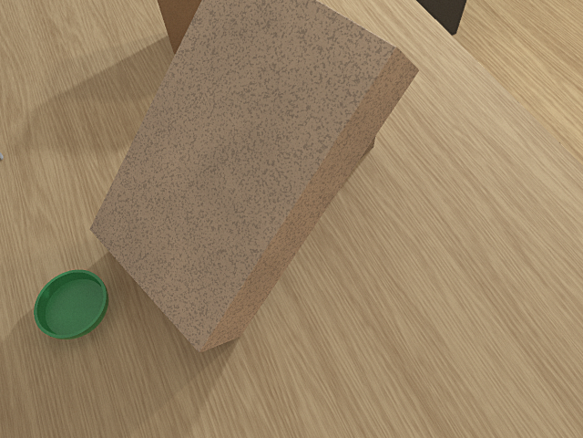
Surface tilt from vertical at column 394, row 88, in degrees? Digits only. 0
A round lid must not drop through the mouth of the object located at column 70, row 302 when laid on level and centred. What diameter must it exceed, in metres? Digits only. 0.049
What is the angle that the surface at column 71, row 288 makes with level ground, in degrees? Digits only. 0
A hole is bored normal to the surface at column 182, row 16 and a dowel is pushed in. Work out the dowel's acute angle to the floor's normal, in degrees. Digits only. 90
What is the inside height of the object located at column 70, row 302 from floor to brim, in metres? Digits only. 0.009
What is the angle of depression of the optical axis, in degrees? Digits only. 60
